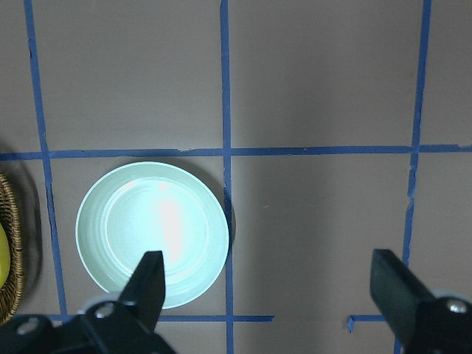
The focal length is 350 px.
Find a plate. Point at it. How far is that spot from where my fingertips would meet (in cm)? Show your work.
Where the fingertips would meet: pixel (266, 259), depth ≈ 15.9 cm
Plate: pixel (144, 206), depth ≈ 45.3 cm
Ahead = object depth - fingertip depth = 45.3 - 15.9 = 29.4 cm
Right of the fingertips ≈ -13.9 cm
Down from the fingertips ≈ 0.2 cm
Straight-line distance = sqrt(ahead^2 + right^2 + down^2) = sqrt(29.4^2 + (-13.9)^2 + 0.2^2) = 32.5 cm
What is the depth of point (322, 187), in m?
0.45
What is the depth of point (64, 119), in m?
0.44
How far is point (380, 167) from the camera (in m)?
0.44
